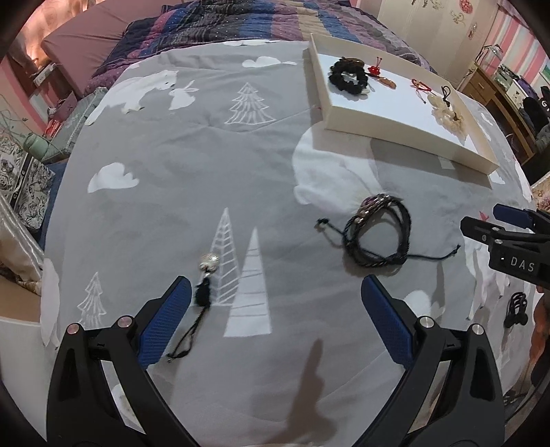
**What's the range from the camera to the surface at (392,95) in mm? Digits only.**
256

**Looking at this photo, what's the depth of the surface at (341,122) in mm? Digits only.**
197

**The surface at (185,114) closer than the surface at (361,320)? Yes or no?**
no

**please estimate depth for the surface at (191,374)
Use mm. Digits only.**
120

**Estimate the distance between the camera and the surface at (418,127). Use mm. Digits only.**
233

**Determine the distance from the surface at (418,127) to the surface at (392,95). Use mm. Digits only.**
71

